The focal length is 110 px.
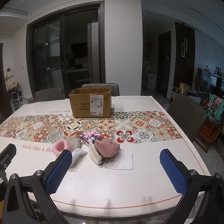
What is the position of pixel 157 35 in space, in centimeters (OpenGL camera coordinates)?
(155.9, 273.2, -274.9)

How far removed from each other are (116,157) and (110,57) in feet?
4.922

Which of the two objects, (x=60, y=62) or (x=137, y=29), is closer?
(x=137, y=29)

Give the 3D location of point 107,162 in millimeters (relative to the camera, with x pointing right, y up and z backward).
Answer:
(-17, -177, -345)

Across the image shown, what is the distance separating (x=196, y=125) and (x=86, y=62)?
12.546ft

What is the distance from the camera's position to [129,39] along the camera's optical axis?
132.6cm

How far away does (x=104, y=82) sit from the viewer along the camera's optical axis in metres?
1.670

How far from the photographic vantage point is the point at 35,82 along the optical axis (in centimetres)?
171.9

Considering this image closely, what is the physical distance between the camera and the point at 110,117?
62.1 cm

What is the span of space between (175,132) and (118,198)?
16.38 inches

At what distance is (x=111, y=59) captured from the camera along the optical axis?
1.493 metres

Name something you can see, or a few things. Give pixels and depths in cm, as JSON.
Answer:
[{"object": "small purple-and-pink cartoon-printed box", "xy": [91, 136], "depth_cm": 43.2}, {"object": "open cardboard box", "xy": [91, 103], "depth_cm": 57.4}, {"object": "tiled runner", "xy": [131, 124], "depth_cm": 54.9}, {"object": "flat white cloth", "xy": [123, 162], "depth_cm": 34.3}, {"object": "white sock", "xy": [78, 156], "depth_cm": 34.2}]

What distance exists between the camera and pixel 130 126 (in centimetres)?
53.9

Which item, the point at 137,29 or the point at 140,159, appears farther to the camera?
the point at 137,29

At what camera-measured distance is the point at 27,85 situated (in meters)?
1.608

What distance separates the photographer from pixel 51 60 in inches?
61.23

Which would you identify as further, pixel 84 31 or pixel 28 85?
pixel 84 31

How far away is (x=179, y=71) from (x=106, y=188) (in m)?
2.889
